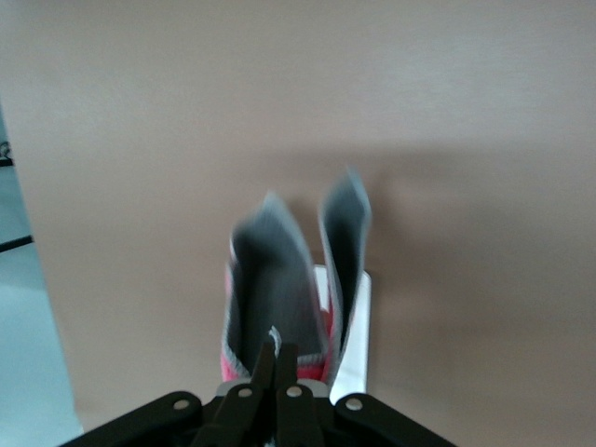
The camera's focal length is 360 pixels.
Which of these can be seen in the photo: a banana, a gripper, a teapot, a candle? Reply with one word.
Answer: Gripper
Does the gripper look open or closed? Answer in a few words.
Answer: Closed, or nearly so
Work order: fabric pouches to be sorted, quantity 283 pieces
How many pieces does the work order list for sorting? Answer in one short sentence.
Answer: The work order lists 283 pieces.
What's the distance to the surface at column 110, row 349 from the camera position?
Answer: The surface at column 110, row 349 sits about 53cm away.
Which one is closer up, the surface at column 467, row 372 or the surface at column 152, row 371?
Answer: Going with the surface at column 467, row 372.
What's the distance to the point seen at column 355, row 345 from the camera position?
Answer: It's about 40cm away.
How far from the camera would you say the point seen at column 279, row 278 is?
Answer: Roughly 22cm from the viewpoint.
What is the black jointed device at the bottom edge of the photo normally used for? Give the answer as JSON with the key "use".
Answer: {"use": "grasping and holding objects"}
